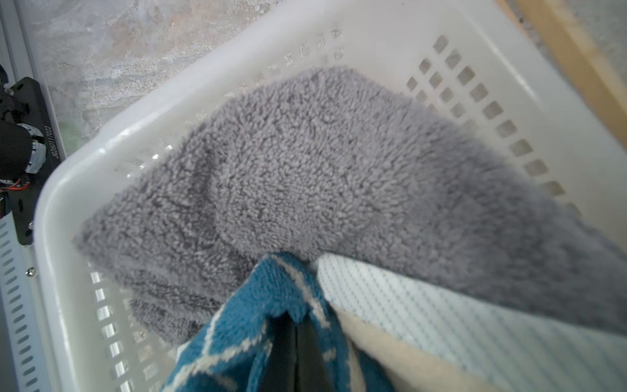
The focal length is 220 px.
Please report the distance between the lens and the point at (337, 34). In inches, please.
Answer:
approx. 4.9 in
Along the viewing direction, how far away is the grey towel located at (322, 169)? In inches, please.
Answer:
approx. 2.6 in
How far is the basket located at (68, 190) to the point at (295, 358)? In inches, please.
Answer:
approx. 6.1 in
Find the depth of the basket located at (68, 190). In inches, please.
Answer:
approx. 5.0 in
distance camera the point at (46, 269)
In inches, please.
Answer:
approx. 4.7 in
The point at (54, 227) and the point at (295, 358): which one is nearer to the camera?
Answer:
the point at (295, 358)
